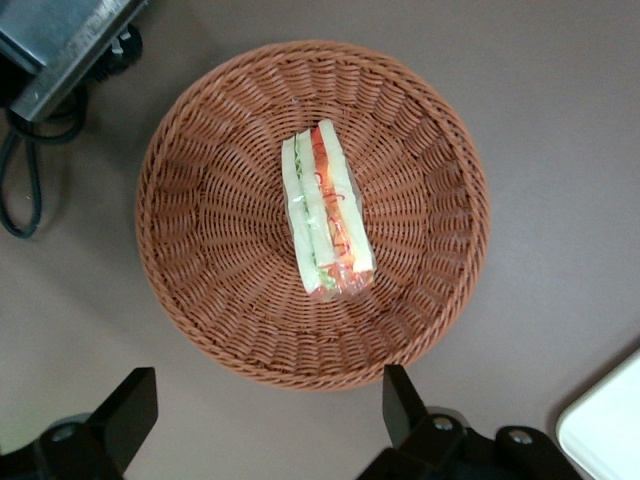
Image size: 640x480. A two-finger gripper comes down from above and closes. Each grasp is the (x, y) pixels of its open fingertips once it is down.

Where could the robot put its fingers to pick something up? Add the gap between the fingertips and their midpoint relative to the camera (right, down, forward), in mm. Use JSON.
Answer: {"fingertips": [[269, 248], [389, 214]], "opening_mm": 88, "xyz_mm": [4, -9, 274]}

